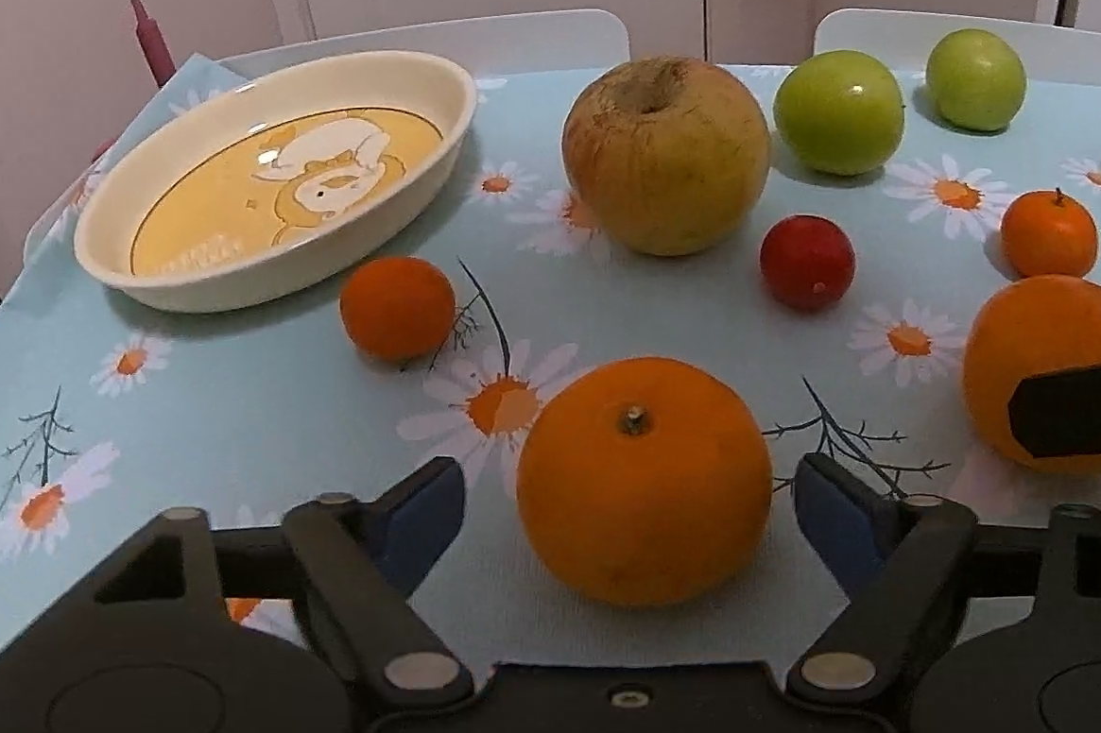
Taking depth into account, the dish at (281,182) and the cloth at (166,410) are 5.5in apart.
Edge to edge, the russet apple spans 2.7in.
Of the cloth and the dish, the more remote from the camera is the dish.
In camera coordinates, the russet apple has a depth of 8.5in.
